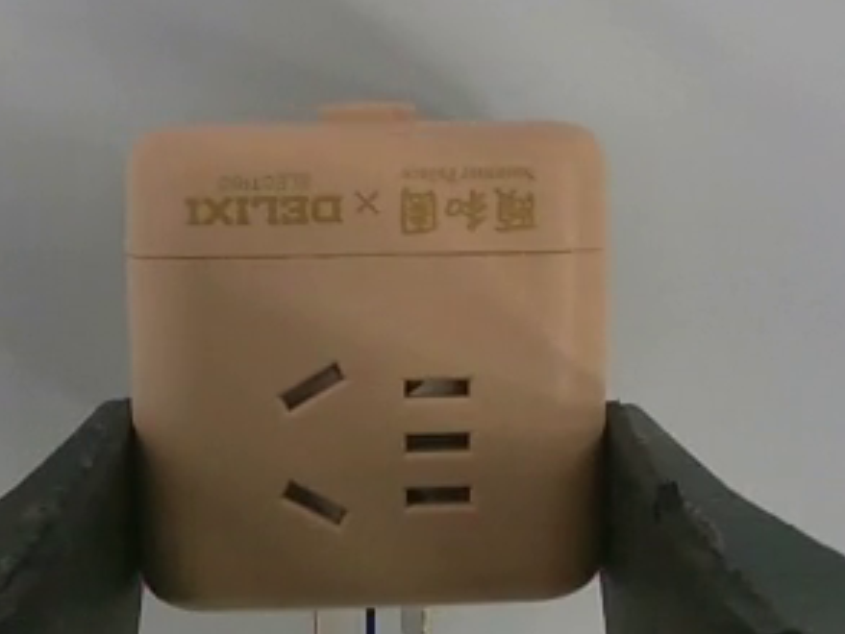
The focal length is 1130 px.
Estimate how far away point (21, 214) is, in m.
0.176
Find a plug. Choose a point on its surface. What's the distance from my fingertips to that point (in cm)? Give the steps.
Where the fingertips would meet: at (382, 437), depth ≈ 14.9 cm
Plug: at (370, 286), depth ≈ 12.6 cm
Forward = object depth - fingertip depth = 12.6 - 14.9 = -2.3 cm
Right of the fingertips ≈ -0.1 cm
Down from the fingertips ≈ -2.0 cm
Total distance = sqrt(forward^2 + right^2 + down^2) = sqrt((-2.3)^2 + (-0.1)^2 + (-2.0)^2) = 3.0 cm
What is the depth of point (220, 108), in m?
0.177
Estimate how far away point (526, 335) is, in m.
0.127
